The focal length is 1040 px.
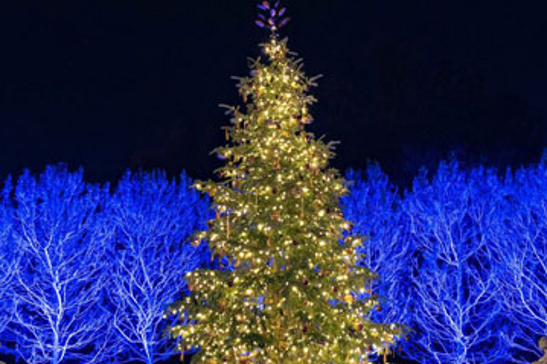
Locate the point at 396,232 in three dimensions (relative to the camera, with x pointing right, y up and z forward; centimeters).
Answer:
(395, -161, 3331)

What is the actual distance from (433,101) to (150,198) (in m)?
14.9

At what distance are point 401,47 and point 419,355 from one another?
1538 cm

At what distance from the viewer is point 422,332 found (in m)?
34.8

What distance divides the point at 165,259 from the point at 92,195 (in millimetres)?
3270

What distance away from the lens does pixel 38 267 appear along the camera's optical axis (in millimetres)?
34174

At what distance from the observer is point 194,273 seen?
15702 mm

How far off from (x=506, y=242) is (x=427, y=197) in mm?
3074

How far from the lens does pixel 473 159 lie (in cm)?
4147

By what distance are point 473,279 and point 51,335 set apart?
14.2 metres

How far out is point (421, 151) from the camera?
41.9m

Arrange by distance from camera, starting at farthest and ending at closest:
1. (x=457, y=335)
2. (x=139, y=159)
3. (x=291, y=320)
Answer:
(x=139, y=159)
(x=457, y=335)
(x=291, y=320)

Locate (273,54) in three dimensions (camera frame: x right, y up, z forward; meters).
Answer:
(0.00, 1.98, 16.23)

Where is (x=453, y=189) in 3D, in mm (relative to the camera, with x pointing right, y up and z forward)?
(5816, -246, 33675)

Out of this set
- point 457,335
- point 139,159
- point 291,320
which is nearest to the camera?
point 291,320

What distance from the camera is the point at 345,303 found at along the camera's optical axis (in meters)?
15.7

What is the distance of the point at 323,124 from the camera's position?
44296 mm

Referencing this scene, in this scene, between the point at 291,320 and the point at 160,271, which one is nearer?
the point at 291,320

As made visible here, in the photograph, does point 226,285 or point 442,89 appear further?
point 442,89

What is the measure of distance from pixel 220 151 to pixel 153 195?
1981cm

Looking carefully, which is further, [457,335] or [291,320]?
[457,335]

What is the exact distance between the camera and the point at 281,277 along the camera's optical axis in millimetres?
15368

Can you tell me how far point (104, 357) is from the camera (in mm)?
34979
